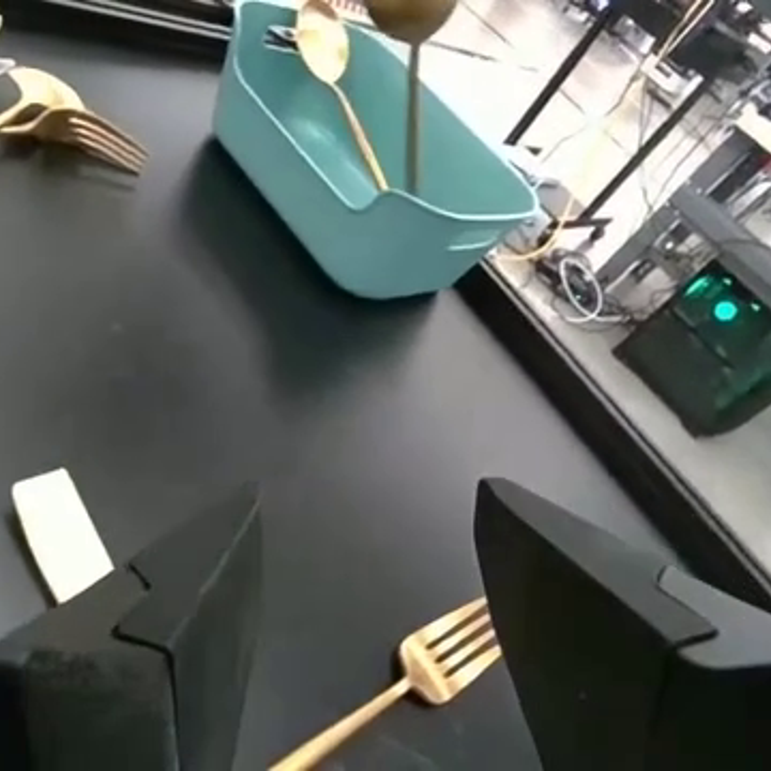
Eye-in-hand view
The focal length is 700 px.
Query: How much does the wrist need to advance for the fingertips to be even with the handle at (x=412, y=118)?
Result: about 39 cm
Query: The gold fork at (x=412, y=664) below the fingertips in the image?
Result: yes
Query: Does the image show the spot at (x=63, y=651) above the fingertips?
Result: no
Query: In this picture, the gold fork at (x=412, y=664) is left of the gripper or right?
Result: right
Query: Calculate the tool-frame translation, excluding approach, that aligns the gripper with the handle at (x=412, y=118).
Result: 6 cm to the right and 6 cm up
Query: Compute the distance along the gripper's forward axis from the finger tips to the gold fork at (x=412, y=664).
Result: about 12 cm
